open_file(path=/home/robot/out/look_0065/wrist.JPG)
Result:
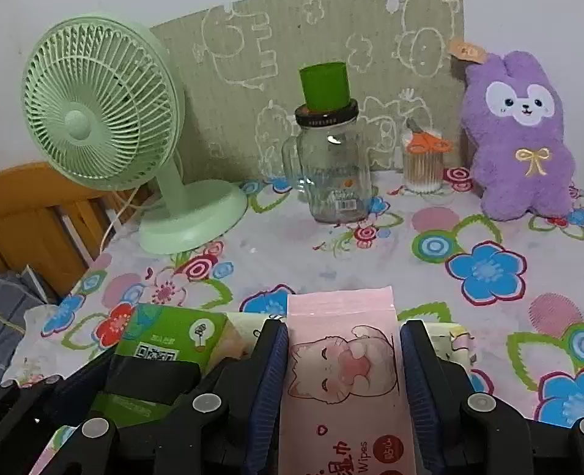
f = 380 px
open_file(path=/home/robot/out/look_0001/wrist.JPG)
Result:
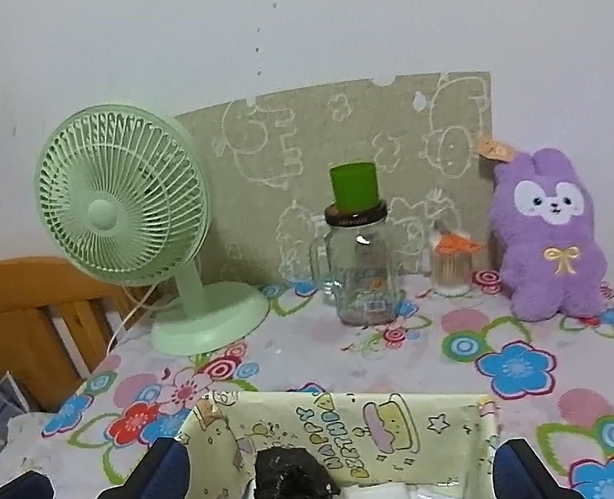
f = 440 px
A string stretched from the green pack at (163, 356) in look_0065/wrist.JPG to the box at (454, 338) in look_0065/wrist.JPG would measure 14.3 centimetres.
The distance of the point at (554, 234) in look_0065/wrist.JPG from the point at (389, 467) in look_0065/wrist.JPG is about 37.9 centimetres.
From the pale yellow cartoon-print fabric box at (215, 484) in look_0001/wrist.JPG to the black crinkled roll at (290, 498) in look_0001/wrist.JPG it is 7.0 centimetres.
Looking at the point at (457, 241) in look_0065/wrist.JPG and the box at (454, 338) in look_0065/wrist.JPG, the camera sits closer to the box at (454, 338) in look_0065/wrist.JPG.
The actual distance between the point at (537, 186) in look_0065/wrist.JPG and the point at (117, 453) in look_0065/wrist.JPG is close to 44.3 centimetres.
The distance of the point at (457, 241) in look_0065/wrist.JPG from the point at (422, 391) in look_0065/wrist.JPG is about 33.5 centimetres.
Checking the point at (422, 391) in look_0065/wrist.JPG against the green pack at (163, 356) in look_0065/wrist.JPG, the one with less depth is the point at (422, 391) in look_0065/wrist.JPG.
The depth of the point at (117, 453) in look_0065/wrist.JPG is 6.8 centimetres.
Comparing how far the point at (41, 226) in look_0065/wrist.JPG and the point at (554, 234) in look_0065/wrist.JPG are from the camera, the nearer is the point at (554, 234) in look_0065/wrist.JPG.
